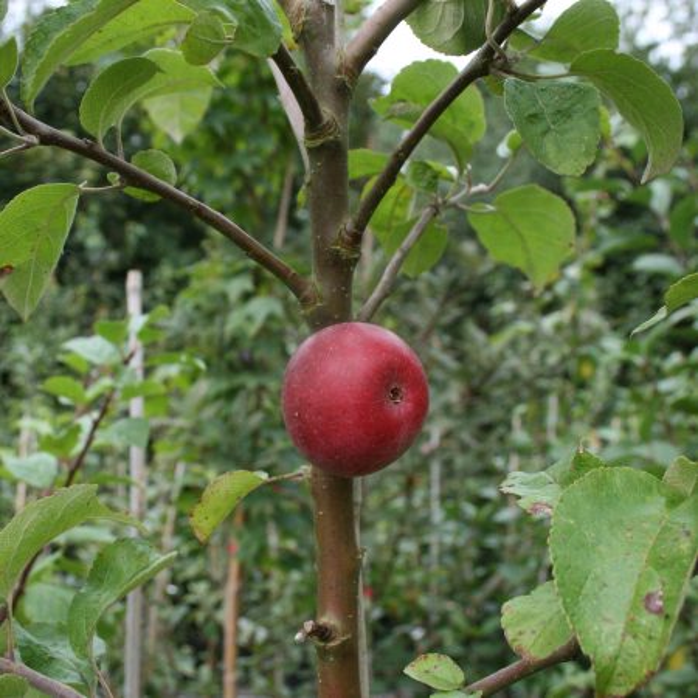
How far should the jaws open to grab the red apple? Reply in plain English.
Around 2.8 inches across.
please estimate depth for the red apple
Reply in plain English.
Looks like 26.0 inches.
